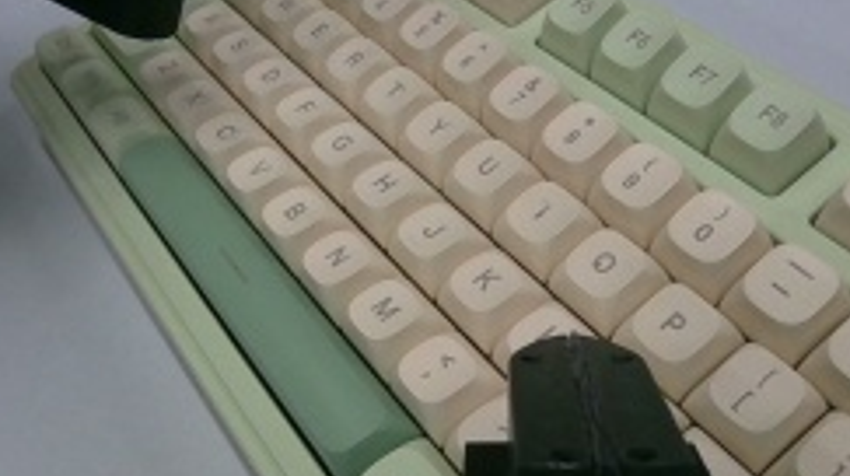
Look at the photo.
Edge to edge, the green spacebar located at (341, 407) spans 1.8 cm.
